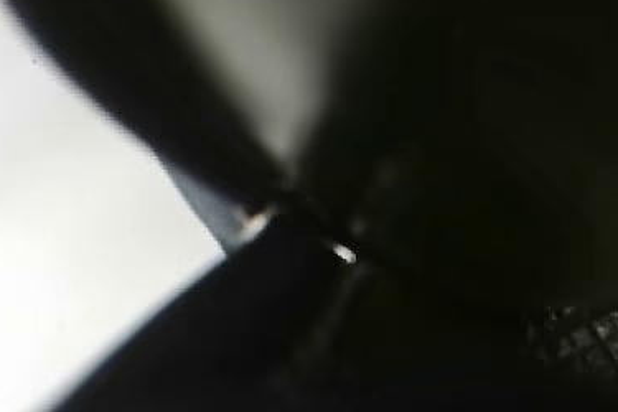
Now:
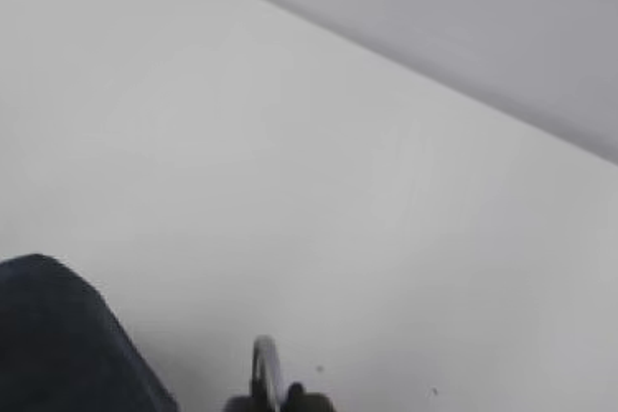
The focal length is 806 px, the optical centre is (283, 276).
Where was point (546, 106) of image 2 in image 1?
out of view
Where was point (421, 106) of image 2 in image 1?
out of view
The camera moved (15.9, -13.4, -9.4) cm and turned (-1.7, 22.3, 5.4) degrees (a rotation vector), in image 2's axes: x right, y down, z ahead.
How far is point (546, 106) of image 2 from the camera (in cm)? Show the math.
In image 1: out of view, so can't triangulate
Depth by eye ≈ 41.7 cm
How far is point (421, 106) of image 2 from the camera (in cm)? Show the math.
In image 1: out of view, so can't triangulate
Depth by eye ≈ 41.3 cm
